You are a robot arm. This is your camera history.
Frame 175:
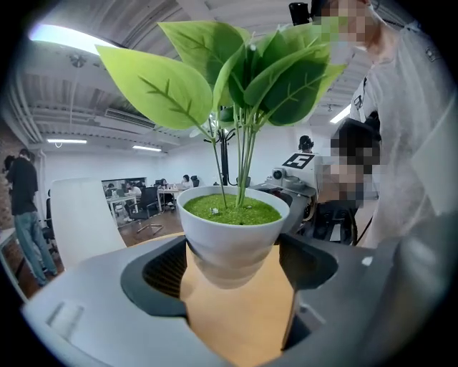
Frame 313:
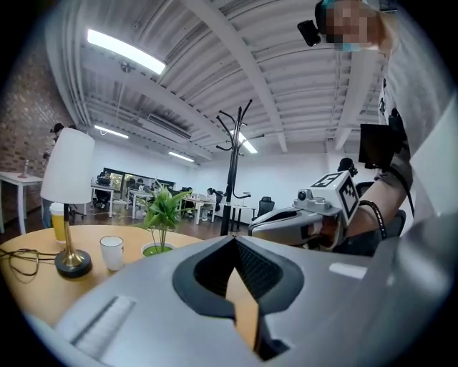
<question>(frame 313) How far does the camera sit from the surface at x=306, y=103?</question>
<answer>approximately 1.72 meters</answer>
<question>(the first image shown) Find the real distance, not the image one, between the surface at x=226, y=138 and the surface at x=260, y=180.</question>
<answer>approximately 3.27 meters</answer>
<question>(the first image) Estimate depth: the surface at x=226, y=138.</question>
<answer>approximately 0.77 meters</answer>
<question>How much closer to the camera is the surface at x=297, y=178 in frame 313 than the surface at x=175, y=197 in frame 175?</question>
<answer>1.02 meters</answer>
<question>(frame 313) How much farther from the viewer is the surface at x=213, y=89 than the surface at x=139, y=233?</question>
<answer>approximately 1.34 meters</answer>
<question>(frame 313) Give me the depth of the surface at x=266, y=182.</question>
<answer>approximately 3.85 meters</answer>
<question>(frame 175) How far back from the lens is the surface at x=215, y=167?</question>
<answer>approximately 4.35 meters</answer>
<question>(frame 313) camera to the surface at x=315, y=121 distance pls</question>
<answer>approximately 2.16 meters</answer>
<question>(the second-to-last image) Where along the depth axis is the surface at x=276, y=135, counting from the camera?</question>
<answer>approximately 3.49 meters</answer>
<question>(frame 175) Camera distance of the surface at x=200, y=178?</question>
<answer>approximately 4.59 meters</answer>
